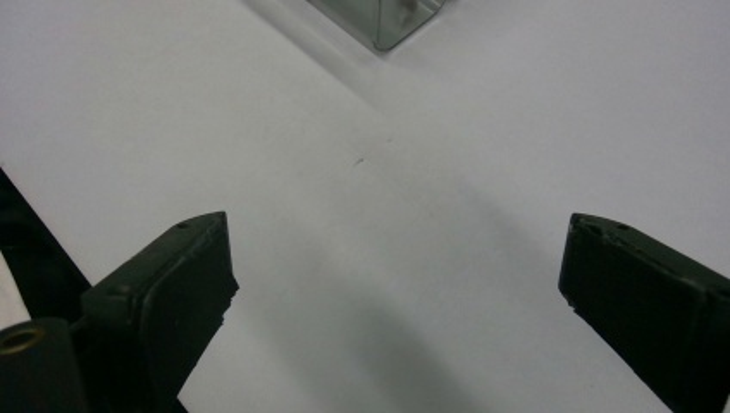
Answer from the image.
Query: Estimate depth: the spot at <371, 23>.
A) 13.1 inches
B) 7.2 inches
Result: B) 7.2 inches
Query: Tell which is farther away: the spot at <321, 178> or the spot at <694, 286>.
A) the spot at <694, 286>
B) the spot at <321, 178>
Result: B) the spot at <321, 178>
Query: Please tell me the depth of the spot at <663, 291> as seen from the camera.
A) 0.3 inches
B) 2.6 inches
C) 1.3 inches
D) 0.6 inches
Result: B) 2.6 inches
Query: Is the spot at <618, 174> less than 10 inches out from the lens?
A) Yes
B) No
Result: A) Yes
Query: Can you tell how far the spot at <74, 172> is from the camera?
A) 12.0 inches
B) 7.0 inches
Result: B) 7.0 inches
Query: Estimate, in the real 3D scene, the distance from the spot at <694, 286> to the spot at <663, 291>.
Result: 0.2 inches.
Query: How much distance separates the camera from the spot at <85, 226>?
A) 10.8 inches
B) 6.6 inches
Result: B) 6.6 inches
